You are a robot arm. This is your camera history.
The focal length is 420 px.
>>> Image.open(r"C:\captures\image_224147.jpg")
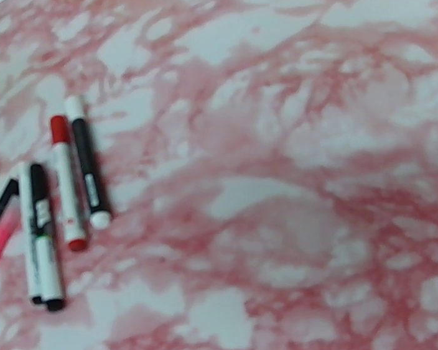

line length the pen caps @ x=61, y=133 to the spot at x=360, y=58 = 27cm.
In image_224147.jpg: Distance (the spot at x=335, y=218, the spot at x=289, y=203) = 3cm.
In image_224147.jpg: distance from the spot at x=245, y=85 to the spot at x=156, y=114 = 8cm.
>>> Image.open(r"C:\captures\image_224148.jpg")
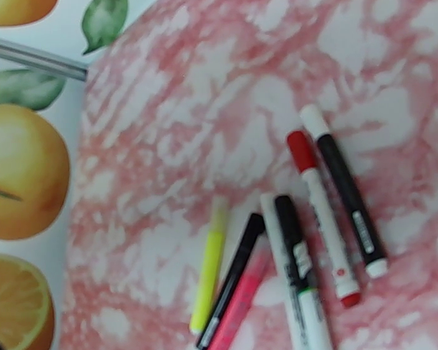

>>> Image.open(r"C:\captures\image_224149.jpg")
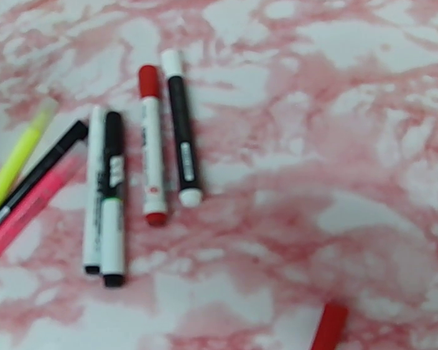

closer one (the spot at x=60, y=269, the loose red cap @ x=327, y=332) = The loose red cap @ x=327, y=332.
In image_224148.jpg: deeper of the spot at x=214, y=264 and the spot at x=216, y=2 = The spot at x=216, y=2.
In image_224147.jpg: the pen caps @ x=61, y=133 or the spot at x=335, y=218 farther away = The pen caps @ x=61, y=133.
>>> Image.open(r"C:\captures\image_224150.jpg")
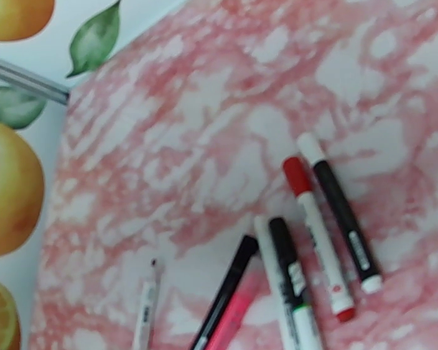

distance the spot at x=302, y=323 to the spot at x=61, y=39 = 65cm.
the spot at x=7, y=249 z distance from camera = 71cm.
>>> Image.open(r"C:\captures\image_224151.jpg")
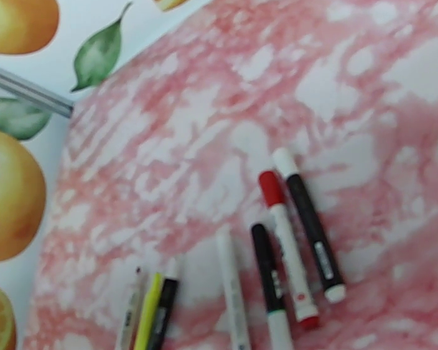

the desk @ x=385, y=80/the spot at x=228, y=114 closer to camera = The desk @ x=385, y=80.
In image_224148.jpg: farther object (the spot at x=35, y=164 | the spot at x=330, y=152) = The spot at x=35, y=164.
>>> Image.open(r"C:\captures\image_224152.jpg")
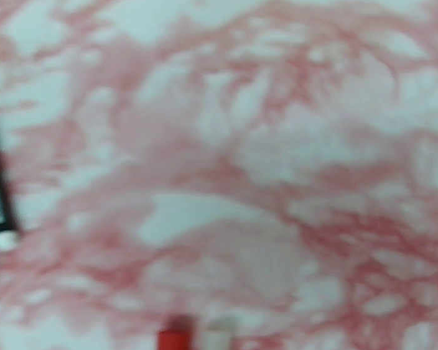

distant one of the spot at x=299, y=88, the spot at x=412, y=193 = The spot at x=299, y=88.
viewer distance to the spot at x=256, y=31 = 25cm.
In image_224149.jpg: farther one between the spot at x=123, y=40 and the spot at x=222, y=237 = The spot at x=123, y=40.
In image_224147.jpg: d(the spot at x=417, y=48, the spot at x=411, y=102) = 5cm.
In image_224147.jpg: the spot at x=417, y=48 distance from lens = 28cm.
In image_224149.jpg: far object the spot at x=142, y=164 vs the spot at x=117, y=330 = The spot at x=142, y=164.
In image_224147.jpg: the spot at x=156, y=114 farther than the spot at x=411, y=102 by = 8cm.
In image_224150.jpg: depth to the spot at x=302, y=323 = 29cm.
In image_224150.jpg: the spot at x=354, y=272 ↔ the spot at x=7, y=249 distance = 66cm.
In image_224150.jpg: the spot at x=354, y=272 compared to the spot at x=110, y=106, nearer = The spot at x=354, y=272.
